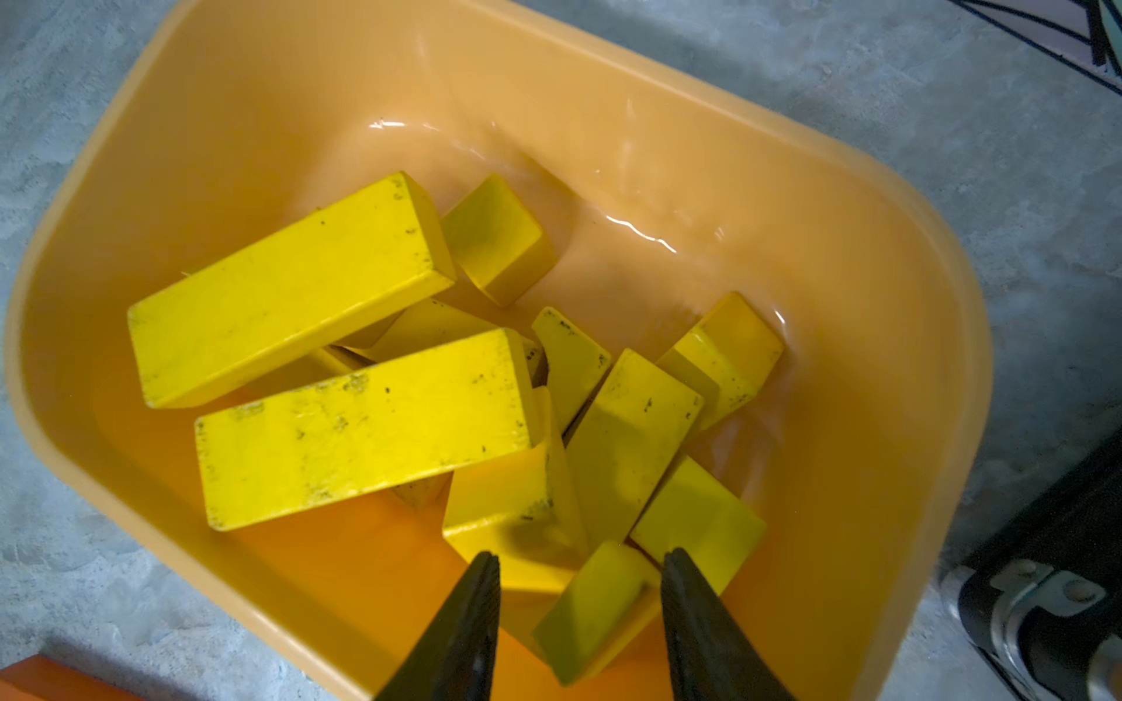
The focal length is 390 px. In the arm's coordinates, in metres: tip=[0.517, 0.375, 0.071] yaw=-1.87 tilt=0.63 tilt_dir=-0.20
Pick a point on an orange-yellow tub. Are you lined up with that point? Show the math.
Orange-yellow tub: at (213, 152)
Where the gripper would land if it went straight down: (574, 548)
Offset right in the image ≈ -0.141 m
Offset up in the image ≈ 0.127 m
Image right, in the arm's axes = (cos(yaw), sin(yaw)) = (cos(-1.87), sin(-1.87)) = (-0.295, -0.956)
Image up, in the arm's axes = (-sin(yaw), cos(yaw)) = (0.956, -0.295)
Move = offset right · image right + offset up · image up = -0.141 · (-0.295, -0.956) + 0.127 · (0.956, -0.295) = (0.163, 0.097) m
Goal = tip + move = (0.517, 0.375) + (0.163, 0.097) = (0.680, 0.472) m
Length of the move = √(0.163² + 0.097²) = 0.190 m
Lined up (within 0.02 m)? 0.190 ≥ 0.02, so no
